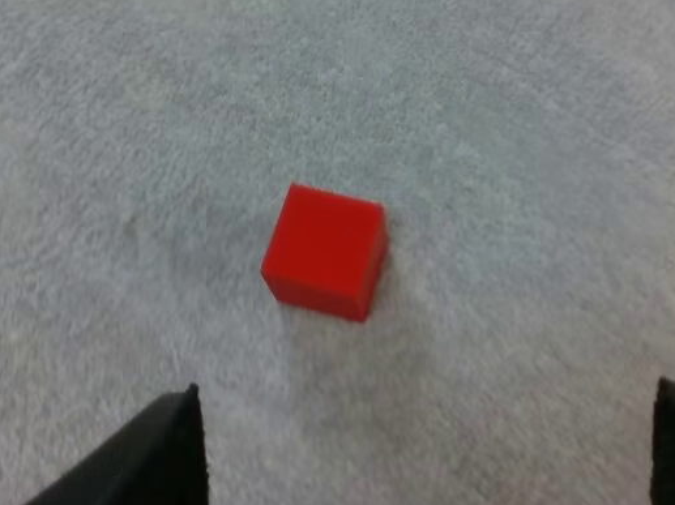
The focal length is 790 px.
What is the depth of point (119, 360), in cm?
33.6
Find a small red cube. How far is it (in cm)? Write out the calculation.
Pixel: (323, 261)
Opposite edges: (310, 308), (339, 196)
Size in the image = sqrt((339 - 310)^2 + (308 - 196)^2) = 116 px
True size ≈ 4.9 cm
Distance from the camera = focal length * true size / size in the image = 790 * 4.9 / 116 = 33.4 cm
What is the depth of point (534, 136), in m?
0.372
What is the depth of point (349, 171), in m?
0.369
